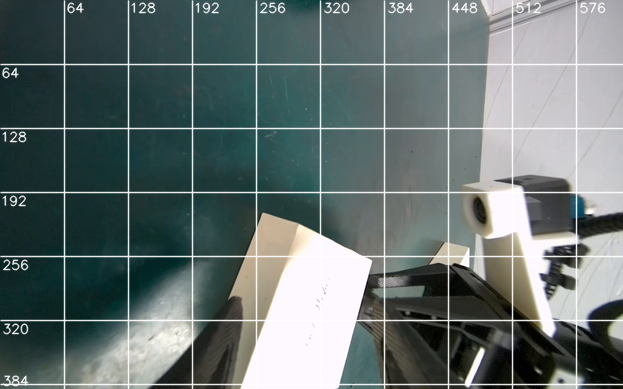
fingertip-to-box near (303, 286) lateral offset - 0.3 cm left
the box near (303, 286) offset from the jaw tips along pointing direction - 1.5 cm
